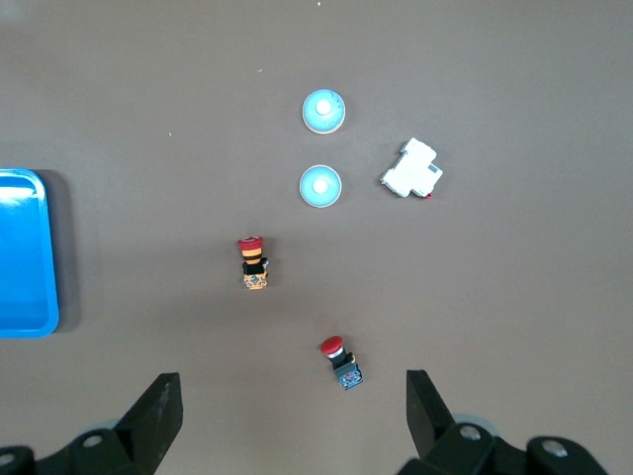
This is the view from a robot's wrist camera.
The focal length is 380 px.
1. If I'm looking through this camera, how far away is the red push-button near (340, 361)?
Roughly 59.8 centimetres.
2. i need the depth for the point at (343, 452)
That's 64.1 centimetres.
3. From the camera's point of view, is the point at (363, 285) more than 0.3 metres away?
yes
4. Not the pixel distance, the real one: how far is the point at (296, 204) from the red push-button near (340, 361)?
Somewhere around 25.5 centimetres.
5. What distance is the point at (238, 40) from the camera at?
The camera is 56.2 centimetres from the point at (238, 40).
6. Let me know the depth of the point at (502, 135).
It's roughly 56.8 centimetres from the lens.
